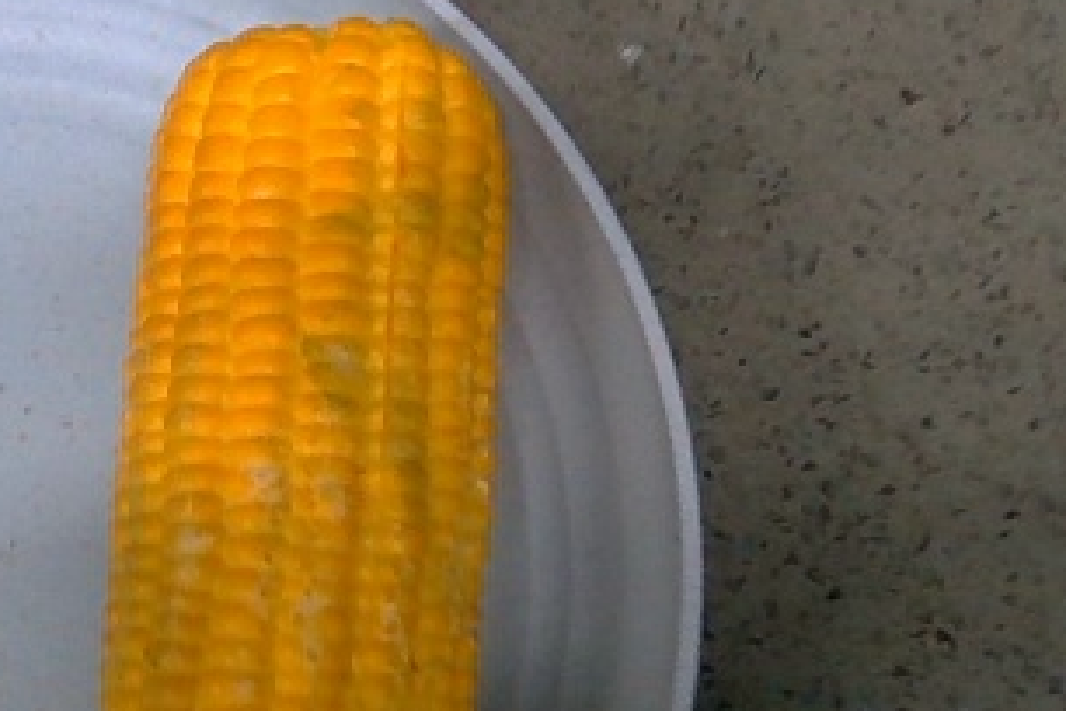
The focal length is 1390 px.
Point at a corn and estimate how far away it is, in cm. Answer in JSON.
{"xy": [301, 500], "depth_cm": 16.7}
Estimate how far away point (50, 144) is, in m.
0.229
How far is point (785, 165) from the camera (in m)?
0.234
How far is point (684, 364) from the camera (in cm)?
22.5
